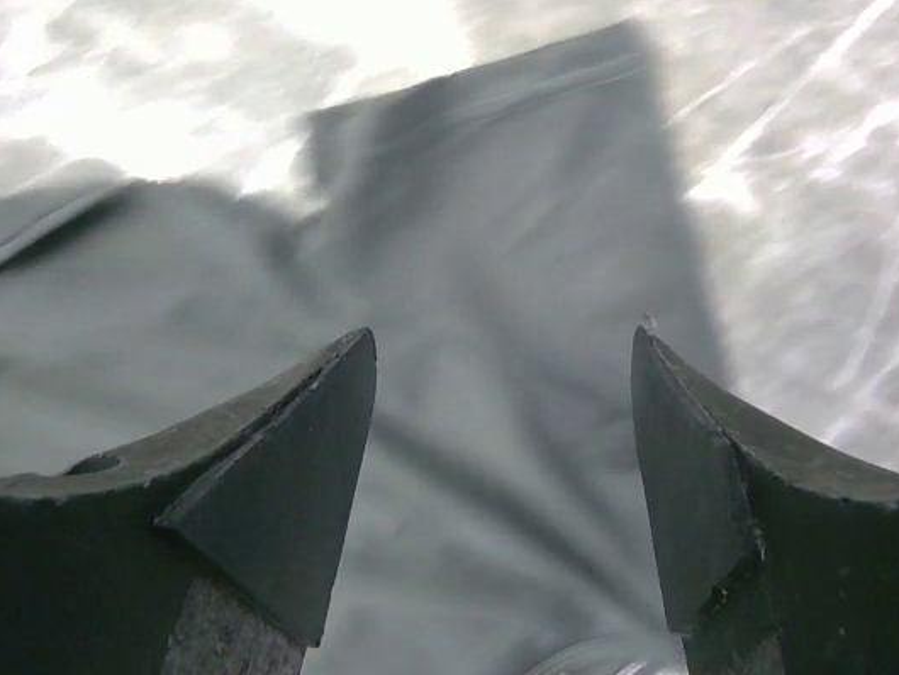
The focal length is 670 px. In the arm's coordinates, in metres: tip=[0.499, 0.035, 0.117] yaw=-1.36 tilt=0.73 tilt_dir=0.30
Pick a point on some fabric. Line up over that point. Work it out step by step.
Fabric: pixel (497, 226)
Spot straight below the gripper: (533, 271)
Offset right in the image: about -0.014 m
Offset up in the image: about 0.017 m
Image right, in the arm's axes = (cos(yaw), sin(yaw)) = (cos(-1.36), sin(-1.36)) = (0.209, -0.978)
Image up, in the arm's axes = (-sin(yaw), cos(yaw)) = (0.978, 0.209)
Move = offset right * image right + offset up * image up = -0.014 * (0.209, -0.978) + 0.017 * (0.978, 0.209) = (0.014, 0.017) m
New position = tip + move = (0.499, 0.035) + (0.014, 0.017) = (0.513, 0.052) m
Distance to move = sqrt(0.014^2 + 0.017^2) = 0.022 m
Lined up to begin with (within 0.02 m)? 0.022 >= 0.02, so no
